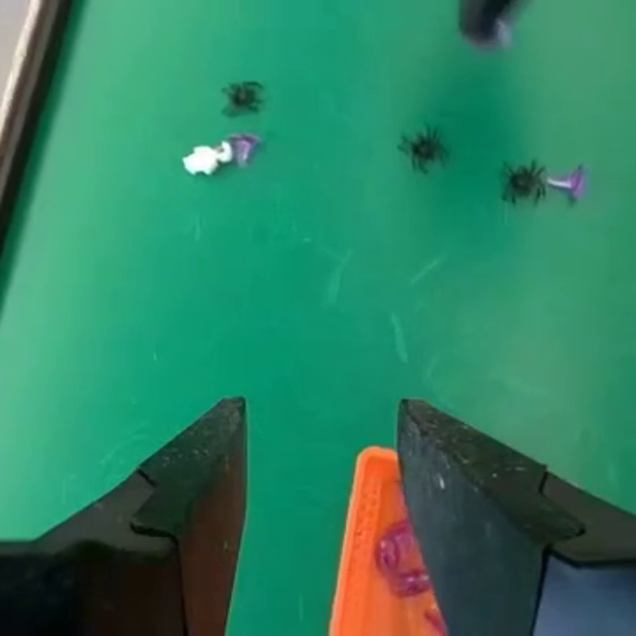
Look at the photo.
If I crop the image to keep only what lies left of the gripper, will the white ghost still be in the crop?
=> Yes.
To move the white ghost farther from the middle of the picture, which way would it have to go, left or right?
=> Left.
